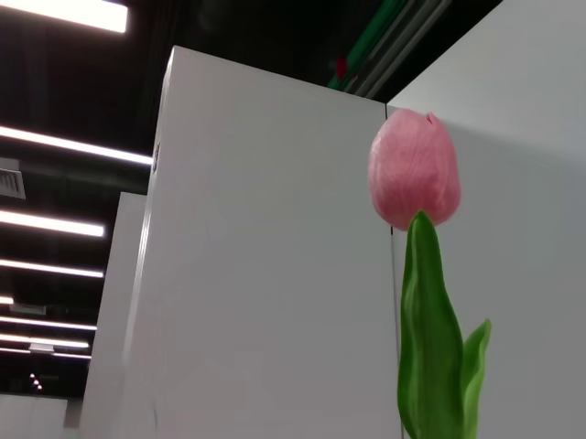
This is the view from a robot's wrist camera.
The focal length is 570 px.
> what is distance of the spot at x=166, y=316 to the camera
72.1 cm
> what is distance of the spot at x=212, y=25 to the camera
431.6 cm
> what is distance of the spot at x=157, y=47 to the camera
415.0 cm
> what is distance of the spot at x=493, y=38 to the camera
93.6 cm
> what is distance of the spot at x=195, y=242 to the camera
76.9 cm
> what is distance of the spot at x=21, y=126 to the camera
473.9 cm
